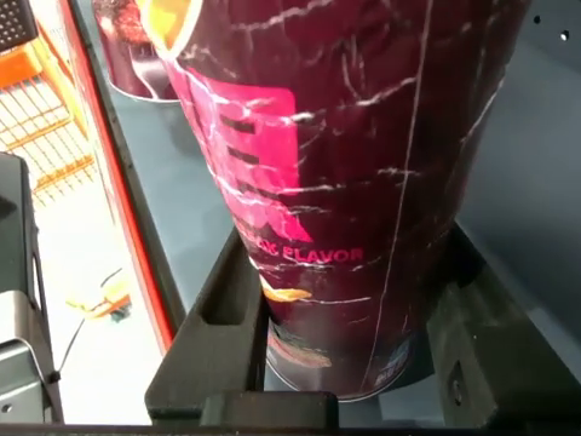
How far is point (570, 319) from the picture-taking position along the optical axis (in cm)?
16.6

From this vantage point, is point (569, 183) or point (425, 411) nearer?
point (425, 411)

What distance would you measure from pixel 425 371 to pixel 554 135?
0.17 m

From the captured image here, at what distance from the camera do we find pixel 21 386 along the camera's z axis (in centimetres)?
34.1

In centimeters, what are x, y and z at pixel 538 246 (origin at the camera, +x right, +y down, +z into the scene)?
(12.3, 1.4, 18.8)

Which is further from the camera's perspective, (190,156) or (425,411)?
(190,156)

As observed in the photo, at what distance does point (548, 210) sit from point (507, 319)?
150mm

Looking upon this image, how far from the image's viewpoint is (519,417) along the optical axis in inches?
2.59

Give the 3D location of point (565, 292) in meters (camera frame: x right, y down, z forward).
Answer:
(0.127, 0.034, 0.173)

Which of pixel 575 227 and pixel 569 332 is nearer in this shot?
pixel 569 332

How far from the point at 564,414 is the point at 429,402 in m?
0.10

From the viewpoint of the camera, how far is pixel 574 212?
0.639 ft

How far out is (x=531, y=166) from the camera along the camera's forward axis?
0.21m

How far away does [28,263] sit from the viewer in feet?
1.28

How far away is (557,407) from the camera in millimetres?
65

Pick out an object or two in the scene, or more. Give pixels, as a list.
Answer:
- orange cart (3, 109)

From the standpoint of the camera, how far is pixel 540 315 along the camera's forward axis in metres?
0.17

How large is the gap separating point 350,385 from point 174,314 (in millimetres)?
103
